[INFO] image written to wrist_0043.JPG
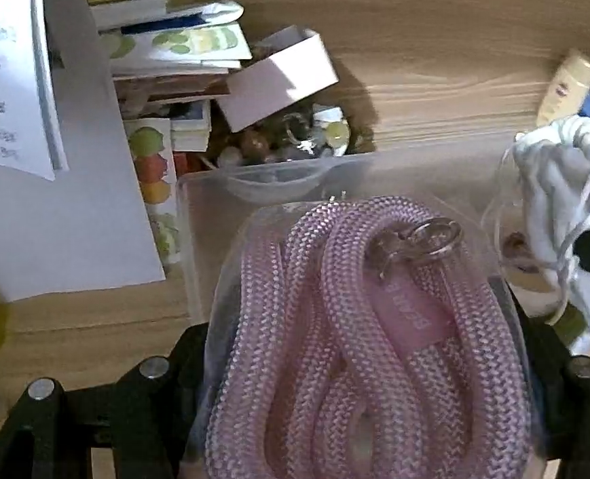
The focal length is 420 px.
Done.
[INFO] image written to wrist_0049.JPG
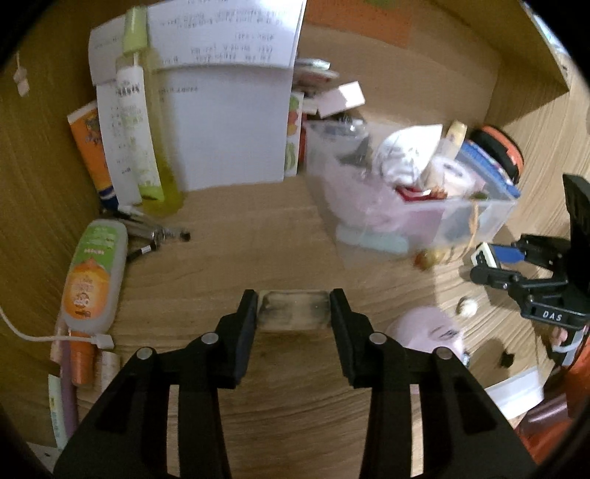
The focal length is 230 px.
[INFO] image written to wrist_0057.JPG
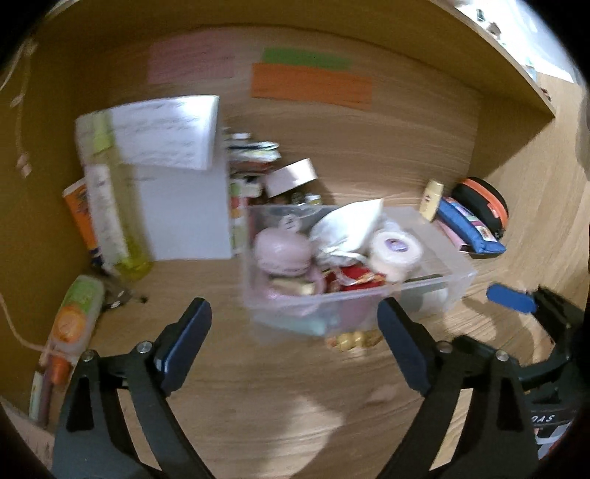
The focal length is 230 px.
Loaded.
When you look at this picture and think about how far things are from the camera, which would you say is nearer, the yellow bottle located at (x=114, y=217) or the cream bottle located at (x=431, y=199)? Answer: the yellow bottle
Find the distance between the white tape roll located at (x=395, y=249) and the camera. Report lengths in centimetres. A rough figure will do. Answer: 24 centimeters
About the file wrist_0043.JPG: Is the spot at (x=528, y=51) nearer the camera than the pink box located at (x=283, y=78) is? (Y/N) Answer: N
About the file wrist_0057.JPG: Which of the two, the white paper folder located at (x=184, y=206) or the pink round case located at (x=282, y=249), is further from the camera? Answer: the white paper folder
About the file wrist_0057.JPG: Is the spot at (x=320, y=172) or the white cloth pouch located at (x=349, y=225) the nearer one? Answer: the white cloth pouch located at (x=349, y=225)
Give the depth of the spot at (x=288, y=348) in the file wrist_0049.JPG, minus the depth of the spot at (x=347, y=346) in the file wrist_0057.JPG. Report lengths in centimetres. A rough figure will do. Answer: -6 centimeters
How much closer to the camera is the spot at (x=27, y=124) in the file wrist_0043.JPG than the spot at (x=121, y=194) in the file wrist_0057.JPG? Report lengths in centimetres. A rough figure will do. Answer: 10 centimeters
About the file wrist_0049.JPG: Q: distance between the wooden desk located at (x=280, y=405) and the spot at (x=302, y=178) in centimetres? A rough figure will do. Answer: 25 centimeters
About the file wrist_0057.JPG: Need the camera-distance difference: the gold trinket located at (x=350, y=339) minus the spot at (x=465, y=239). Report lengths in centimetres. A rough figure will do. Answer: -15 centimeters
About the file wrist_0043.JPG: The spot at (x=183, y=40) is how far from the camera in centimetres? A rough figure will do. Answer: 18 centimeters
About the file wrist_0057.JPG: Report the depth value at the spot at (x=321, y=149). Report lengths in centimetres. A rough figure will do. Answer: 37 centimeters
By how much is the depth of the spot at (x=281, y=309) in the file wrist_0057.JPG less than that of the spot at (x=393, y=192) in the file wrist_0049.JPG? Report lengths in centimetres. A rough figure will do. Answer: 5 centimeters
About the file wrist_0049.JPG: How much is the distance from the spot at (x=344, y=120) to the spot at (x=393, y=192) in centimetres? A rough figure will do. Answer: 14 centimeters
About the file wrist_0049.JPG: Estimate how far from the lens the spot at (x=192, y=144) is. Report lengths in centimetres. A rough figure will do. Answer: 21 centimeters
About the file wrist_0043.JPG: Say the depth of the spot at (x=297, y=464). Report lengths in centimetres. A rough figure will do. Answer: 8 centimeters
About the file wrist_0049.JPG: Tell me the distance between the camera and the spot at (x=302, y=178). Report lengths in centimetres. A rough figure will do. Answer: 29 centimeters
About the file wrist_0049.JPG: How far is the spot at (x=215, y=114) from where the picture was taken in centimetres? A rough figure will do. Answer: 20 centimeters
